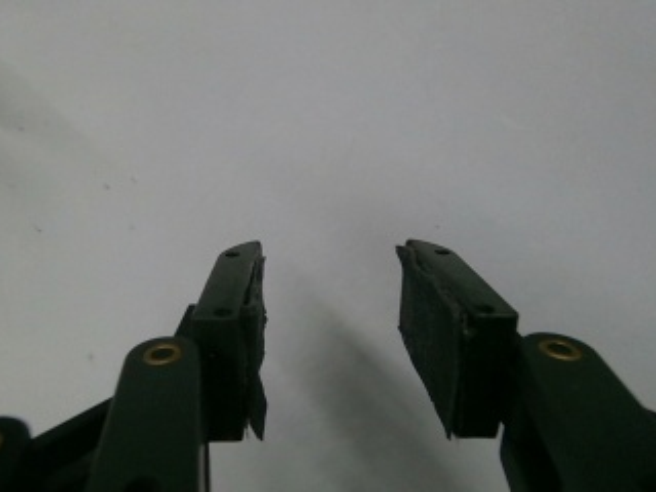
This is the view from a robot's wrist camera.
Q1. I'd like the distance from the camera to point column 589, row 136. Measure in m.
A1. roughly 0.167 m

Q2. Could you work out the distance between point column 636, row 54 and point column 589, row 136 in m?
A2. roughly 0.053 m

Q3. Less than 0.1 m from the camera: is that where point column 636, row 54 is? Return a boolean.
A3. false

Q4. Range to point column 421, row 294 in m?
A4. roughly 0.087 m

Q5. Give the depth of point column 599, row 267 relative to the camera. Measure in m.
A5. roughly 0.141 m

